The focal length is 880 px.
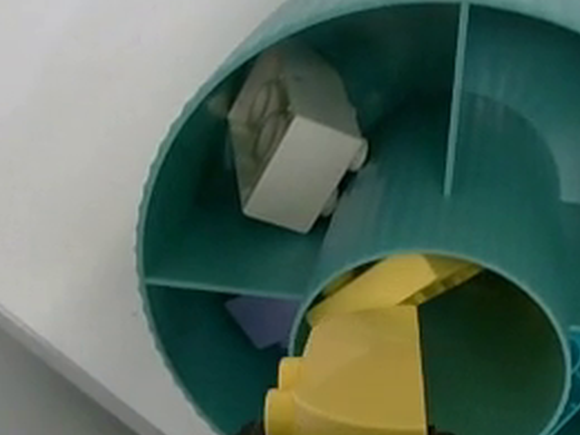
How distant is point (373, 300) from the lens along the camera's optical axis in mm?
180

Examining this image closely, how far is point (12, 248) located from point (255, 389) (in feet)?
0.437

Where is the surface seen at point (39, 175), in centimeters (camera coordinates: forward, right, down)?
(32.7, -8.8, -1.4)

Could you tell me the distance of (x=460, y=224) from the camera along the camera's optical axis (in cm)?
18.2

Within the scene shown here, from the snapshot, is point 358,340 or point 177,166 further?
point 177,166

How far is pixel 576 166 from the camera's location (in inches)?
10.01

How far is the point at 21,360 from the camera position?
0.447 metres

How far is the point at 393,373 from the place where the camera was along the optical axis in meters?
0.136

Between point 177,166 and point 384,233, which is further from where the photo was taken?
point 177,166

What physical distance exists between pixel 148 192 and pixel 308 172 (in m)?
0.041

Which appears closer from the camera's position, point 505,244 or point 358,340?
point 358,340

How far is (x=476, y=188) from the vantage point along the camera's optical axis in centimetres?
19.7

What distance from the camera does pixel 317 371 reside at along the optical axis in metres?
0.136

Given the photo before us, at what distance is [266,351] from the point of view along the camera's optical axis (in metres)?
0.269

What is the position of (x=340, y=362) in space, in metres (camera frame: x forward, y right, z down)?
(0.140, 0.008, 0.023)

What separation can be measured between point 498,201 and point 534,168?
0.036 meters

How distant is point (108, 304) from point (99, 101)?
0.270ft

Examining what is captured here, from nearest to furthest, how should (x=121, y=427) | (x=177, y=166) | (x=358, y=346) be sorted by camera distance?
(x=358, y=346), (x=177, y=166), (x=121, y=427)

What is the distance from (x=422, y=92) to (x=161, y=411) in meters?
0.190

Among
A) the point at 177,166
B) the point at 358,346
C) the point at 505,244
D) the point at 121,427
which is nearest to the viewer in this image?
the point at 358,346

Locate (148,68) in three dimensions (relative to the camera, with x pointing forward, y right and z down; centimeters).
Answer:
(29.8, -4.5, -4.7)

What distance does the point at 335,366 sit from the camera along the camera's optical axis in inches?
5.41

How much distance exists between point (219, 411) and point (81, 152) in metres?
0.119
